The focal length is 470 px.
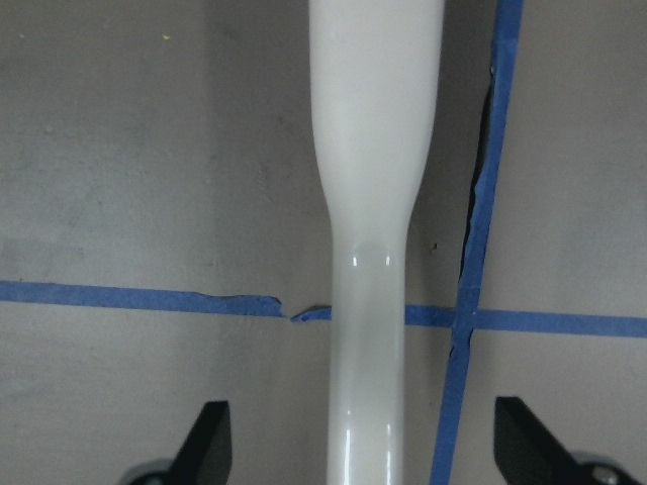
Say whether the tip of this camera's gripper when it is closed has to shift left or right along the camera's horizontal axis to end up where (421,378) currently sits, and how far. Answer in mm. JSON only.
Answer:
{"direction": "right", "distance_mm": 33}

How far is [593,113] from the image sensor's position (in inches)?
7.37

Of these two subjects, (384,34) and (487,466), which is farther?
(487,466)

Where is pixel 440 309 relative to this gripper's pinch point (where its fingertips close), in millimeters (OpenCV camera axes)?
(40, -28, 51)

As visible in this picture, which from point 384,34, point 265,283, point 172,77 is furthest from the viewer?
point 265,283

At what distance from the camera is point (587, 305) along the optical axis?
0.21 meters

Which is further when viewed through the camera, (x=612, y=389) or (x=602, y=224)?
(x=612, y=389)

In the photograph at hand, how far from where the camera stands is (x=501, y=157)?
19.2 centimetres

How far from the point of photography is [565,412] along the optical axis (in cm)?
22.6

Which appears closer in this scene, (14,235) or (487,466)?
(14,235)

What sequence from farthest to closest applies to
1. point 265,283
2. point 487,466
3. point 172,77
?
point 487,466, point 265,283, point 172,77

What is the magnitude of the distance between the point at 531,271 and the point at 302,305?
0.334ft

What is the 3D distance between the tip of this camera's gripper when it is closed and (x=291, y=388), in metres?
0.07

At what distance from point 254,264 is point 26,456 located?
157 mm

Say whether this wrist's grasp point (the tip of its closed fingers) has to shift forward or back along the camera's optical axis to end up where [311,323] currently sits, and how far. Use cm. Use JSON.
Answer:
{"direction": "forward", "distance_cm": 5.3}

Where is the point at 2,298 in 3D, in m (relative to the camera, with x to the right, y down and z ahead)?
(-0.146, 0.025, 0.211)

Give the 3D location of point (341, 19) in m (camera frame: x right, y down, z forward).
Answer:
(0.004, -0.061, 0.128)

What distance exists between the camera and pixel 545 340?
0.705 ft

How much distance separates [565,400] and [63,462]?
0.820 feet

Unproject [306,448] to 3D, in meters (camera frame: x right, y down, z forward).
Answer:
(-0.009, 0.101, 0.232)

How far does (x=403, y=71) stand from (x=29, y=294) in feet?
0.62

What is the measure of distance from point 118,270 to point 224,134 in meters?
0.08

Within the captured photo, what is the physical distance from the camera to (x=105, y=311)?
0.21 metres

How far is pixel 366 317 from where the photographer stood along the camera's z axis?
143mm

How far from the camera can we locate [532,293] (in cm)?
20.9

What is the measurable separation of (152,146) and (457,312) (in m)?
0.15

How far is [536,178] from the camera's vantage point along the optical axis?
19.4 cm
